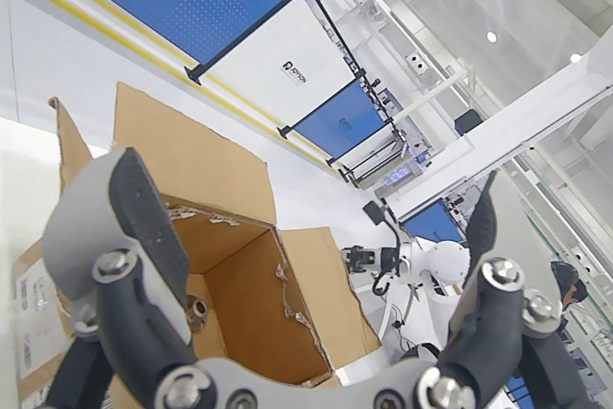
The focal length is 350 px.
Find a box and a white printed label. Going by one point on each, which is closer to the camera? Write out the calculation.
Box: pixel (283, 311), depth ~ 52.9 cm
White printed label: pixel (40, 338), depth ~ 30.7 cm
Comparison: 30.7 < 52.9
Closer to the camera: white printed label
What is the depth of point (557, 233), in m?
7.279
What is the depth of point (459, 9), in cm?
812.3
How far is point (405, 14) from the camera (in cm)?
805.1
